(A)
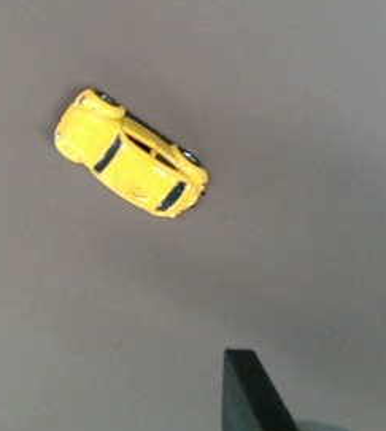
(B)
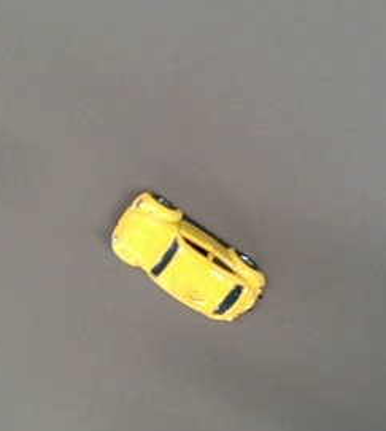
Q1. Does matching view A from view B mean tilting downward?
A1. yes

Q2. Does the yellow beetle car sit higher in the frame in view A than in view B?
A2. yes

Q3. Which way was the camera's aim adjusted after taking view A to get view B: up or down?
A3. up

